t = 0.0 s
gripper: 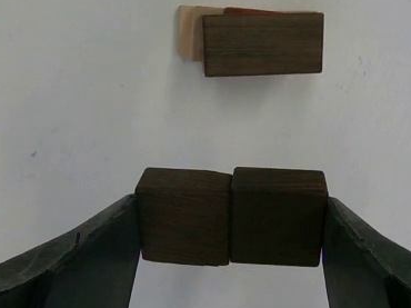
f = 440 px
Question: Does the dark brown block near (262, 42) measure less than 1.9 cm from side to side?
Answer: no

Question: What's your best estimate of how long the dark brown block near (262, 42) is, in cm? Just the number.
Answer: 6

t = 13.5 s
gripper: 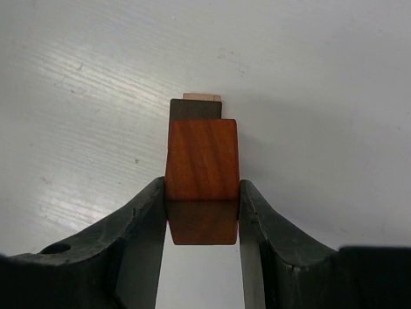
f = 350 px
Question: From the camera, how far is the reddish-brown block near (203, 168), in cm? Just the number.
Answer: 14

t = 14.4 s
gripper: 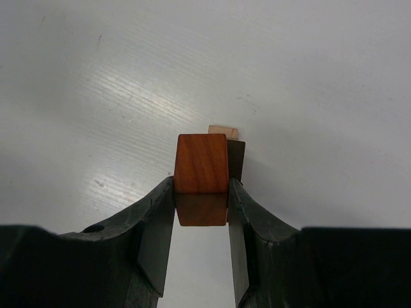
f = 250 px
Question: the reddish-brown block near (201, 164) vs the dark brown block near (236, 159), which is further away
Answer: dark brown block

